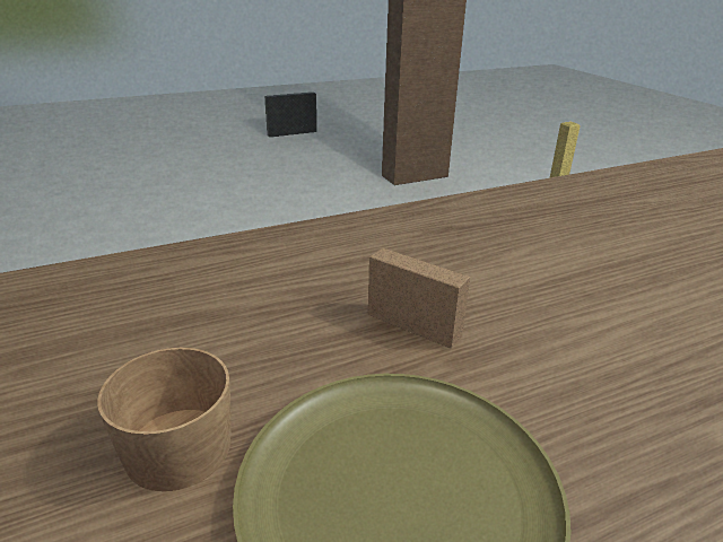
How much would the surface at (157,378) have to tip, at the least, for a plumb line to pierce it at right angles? About 85 deg.
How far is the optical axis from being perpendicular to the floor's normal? About 30 deg.
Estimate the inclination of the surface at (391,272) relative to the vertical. About 0 deg.
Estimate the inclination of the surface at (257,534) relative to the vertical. About 69 deg.
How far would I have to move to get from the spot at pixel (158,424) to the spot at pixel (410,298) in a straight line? About 24.6 cm.
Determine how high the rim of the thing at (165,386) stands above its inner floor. About 5.8 cm.
